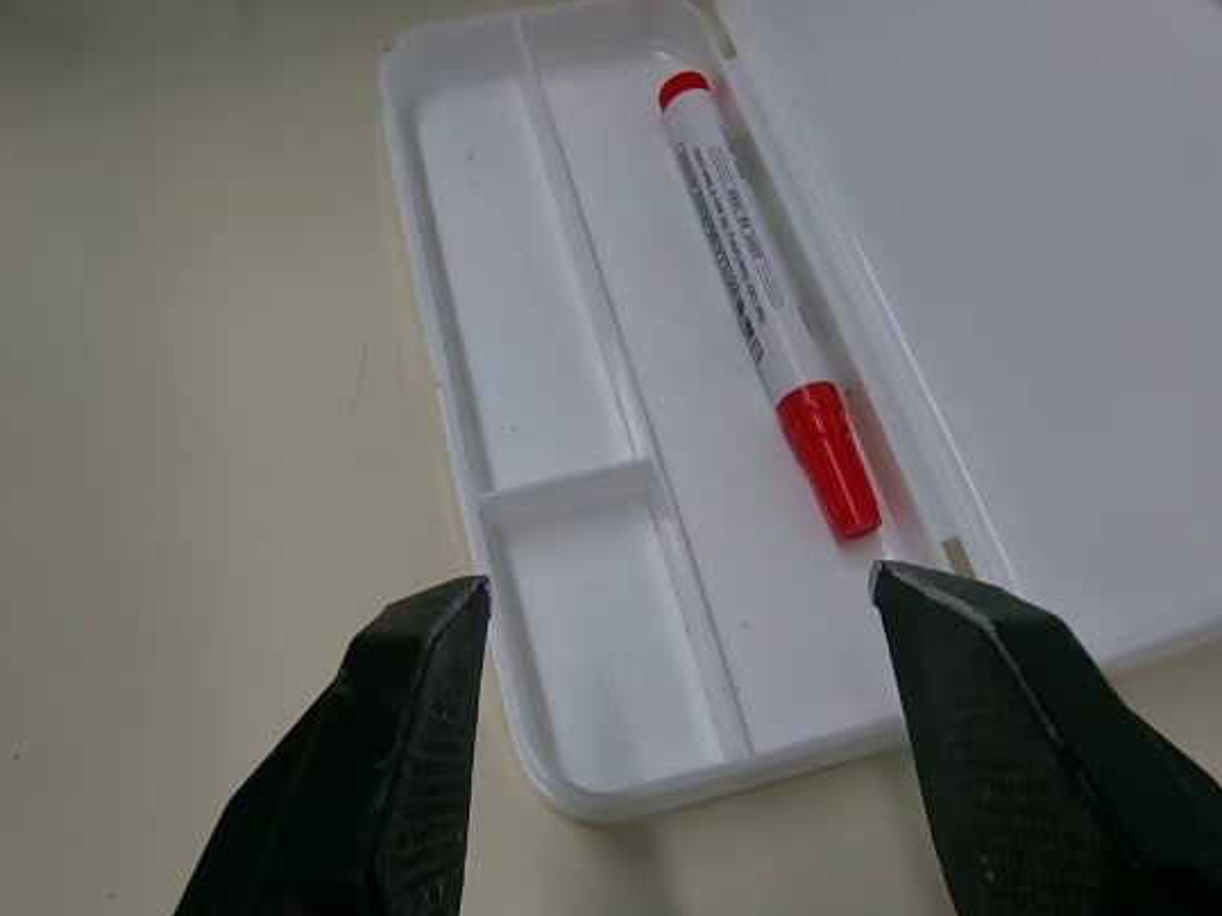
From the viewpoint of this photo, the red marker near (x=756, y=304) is 0.19 m away.
